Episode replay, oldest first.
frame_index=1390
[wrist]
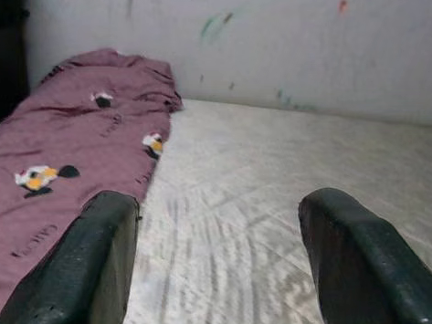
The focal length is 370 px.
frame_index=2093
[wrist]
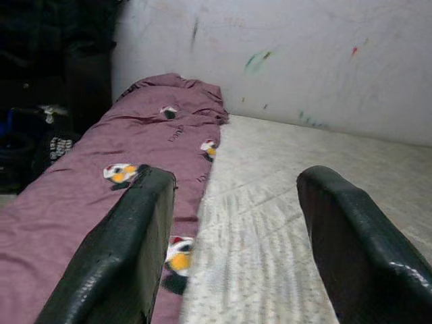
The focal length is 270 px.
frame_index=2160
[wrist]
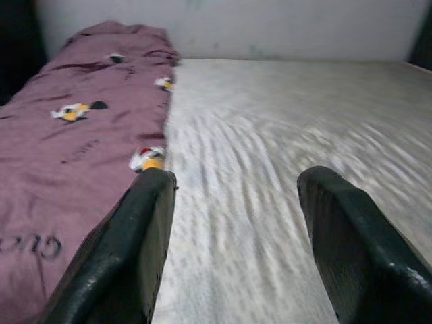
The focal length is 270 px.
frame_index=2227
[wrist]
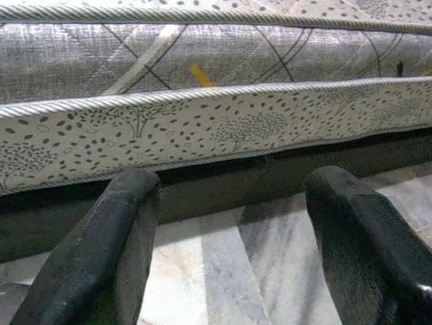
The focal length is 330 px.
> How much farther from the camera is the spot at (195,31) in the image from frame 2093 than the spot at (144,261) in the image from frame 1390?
23.3 inches
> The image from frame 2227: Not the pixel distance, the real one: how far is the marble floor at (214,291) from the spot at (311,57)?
about 17.2 inches
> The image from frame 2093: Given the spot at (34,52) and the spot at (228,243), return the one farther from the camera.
the spot at (34,52)
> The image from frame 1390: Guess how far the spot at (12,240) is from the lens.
about 24.1 inches
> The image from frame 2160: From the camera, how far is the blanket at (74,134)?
about 23.8 inches
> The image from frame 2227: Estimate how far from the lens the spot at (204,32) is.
about 11.5 inches
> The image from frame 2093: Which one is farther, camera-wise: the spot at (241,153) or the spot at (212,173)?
the spot at (241,153)
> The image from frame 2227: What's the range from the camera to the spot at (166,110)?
about 12.7 inches
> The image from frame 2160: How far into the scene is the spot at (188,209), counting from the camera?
about 17.5 inches
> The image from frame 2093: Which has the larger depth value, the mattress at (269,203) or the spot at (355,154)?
the spot at (355,154)
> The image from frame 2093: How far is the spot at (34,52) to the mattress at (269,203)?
about 36.2 inches
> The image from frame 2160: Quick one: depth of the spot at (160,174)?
about 3.5 inches
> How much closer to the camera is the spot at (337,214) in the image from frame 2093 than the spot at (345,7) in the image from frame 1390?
48.5 inches
